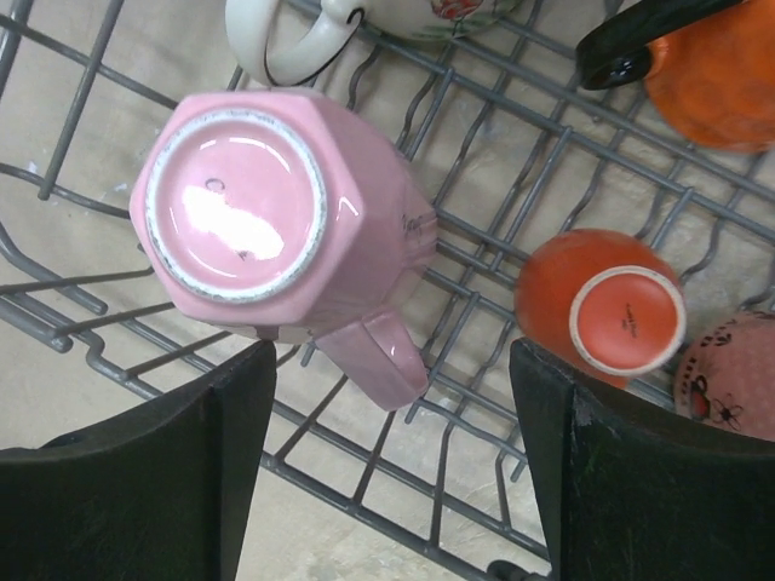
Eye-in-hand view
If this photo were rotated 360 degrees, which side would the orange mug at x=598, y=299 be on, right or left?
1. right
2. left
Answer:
1
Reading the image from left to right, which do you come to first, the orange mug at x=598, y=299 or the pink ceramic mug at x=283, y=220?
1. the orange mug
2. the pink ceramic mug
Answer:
2
